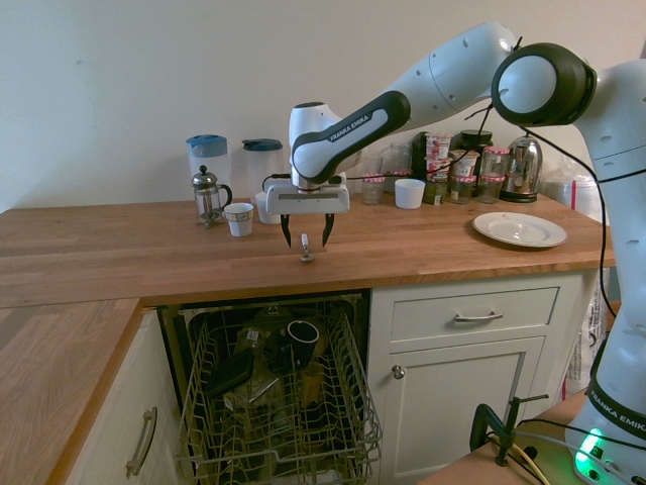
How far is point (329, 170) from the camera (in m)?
0.760
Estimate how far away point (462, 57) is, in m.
0.605
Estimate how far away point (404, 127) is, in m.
0.688
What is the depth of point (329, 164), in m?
0.750
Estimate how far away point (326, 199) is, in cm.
95.9
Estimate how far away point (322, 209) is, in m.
0.971
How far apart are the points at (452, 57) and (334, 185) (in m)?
0.387
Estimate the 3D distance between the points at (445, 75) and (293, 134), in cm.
35.1
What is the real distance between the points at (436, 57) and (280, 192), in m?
0.447
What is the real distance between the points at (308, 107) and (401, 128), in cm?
23.6
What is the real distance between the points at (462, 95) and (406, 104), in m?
0.088
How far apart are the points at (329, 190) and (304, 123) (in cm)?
16.9
